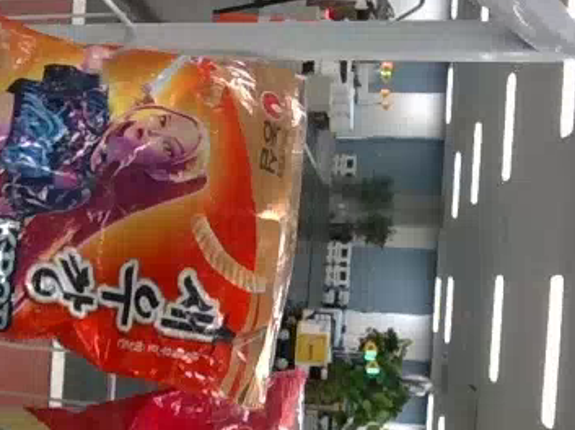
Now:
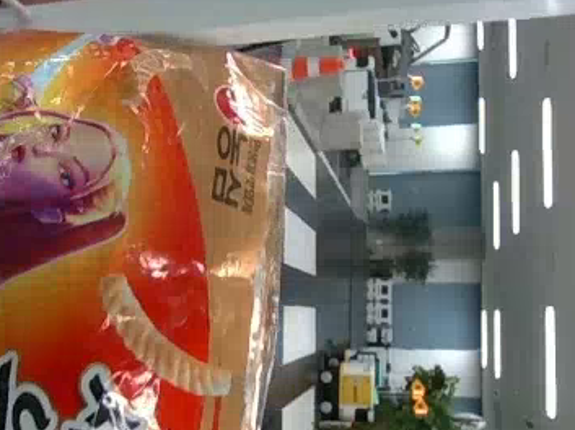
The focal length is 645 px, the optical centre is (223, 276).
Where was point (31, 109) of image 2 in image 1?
[151, 105]
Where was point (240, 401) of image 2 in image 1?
[271, 297]
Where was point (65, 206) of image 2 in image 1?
[169, 168]
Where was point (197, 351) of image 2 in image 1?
[248, 264]
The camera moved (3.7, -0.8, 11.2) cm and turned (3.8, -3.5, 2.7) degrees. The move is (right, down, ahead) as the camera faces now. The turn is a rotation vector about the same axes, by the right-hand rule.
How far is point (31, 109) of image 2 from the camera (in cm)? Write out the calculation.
Match in image 1: (151, 105)
Lens distortion: small
Without the rotation = (151, 105) rotated by (-3.8, 3.5, -2.7) degrees = (185, 153)
Shift in x = 185 − 31 = 154 px
Pixels from centre = 185 − 223 = -38 px
Depth = (focal length × move right − pixels from centre × move ahead) / shift = (645 × 3.7 − (-38) × 11.2) / 154 = (2386.5 − (-425.6)) / 154 = 2812.1 / 154 = 18.3 cm
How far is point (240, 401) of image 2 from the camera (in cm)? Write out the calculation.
Match in image 1: (271, 297)
Lens distortion: small
Without the rotation = (271, 297) rotated by (-3.8, 3.5, -2.7) degrees = (313, 337)
Shift in x = 313 − 240 = 73 px
Pixels from centre = 313 − 223 = 90 px
Depth = (focal length × move right − pixels from centre × move ahead) / shift = (645 × 3.7 − 90 × 11.2) / 73 = (2386.5 − 1008) / 73 = 1378.5 / 73 = 18.9 cm
